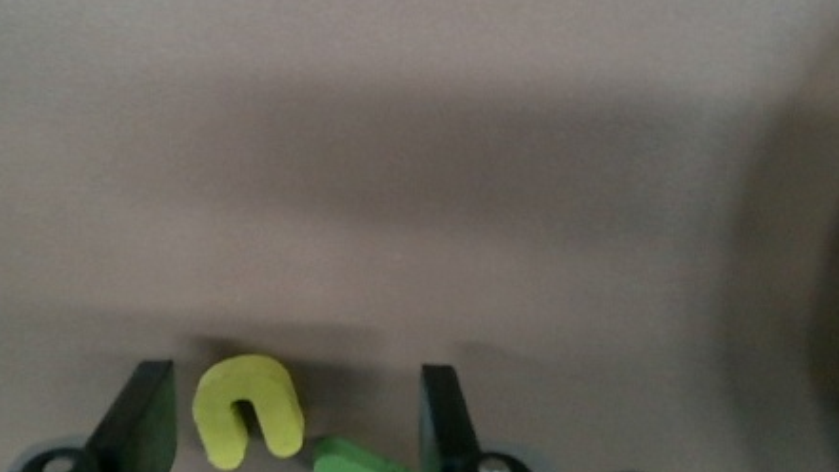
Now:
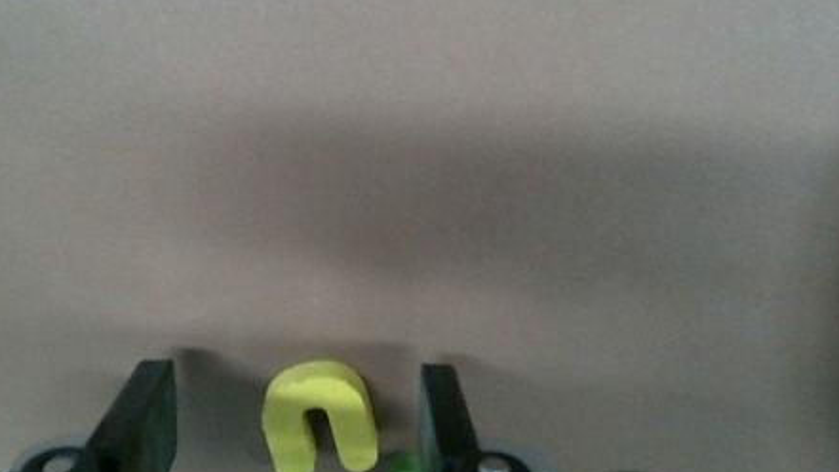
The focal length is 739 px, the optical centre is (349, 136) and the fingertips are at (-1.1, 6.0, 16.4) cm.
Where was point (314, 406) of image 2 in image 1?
[241, 396]
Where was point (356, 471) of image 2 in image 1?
[283, 455]
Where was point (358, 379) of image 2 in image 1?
[286, 368]
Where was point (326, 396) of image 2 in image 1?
[253, 385]
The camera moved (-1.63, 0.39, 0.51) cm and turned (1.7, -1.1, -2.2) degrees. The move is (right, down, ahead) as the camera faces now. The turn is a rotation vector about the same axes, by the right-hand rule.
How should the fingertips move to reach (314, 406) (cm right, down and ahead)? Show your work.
Match in image 1: (241, 396)
Lens distortion: small
Corrected for the turn = (241, 396) rotated by (-1.7, 1.1, 2.2) degrees = (244, 416)
Disparity in x = 244 − 314 = -70 px
Pixels from centre = 244 − 349 = -105 px
Depth = (focal length × move right − pixels from centre × move ahead) / disparity = (739 × (-1.63) − (-105) × 0.51) / (-70) = (-1204.57 − (-53.55)) / (-70) = -1151.02 / (-70) = 16.4 cm
Right of the camera = (x − centre x) × depth / focal length = (314 − 349) × 16.4 / 739 = -0.8 cm
Down from the camera = (y − centre y) × depth / focal length = (406 − 136) × 16.4 / 739 = 6.0 cm
From the fingertips = (right, down, depth) − fingertips = (-0.8, 6.0, 16.4) − (-1.1, 6.0, 16.4) = (0.3, 0.0, 0.0) cm
Between the fingers? yes
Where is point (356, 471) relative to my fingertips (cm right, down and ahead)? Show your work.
Match in image 1: (283, 455)
Lens distortion: small
Corrected for the turn = (283, 455) rotated by (-1.7, 1.1, 2.2) degrees = (284, 478)
Disparity in x = 284 − 356 = -72 px
Pixels from centre = 284 − 349 = -65 px
Depth = (focal length × move right − pixels from centre × move ahead) / disparity = (739 × (-1.63) − (-65) × 0.51) / (-72) = (-1204.57 − (-33.15)) / (-72) = -1171.42 / (-72) = 16.3 cm
Right of the camera = (x − centre x) × depth / focal length = (356 − 349) × 16.3 / 739 = 0.2 cm
Down from the camera = (y − centre y) × depth / focal length = (471 − 136) × 16.3 / 739 = 7.4 cm
From the fingertips = (right, down, depth) − fingertips = (0.2, 7.4, 16.3) − (-1.1, 6.0, 16.4) = (1.3, 1.4, -0.1) cm
Between the fingers? maybe
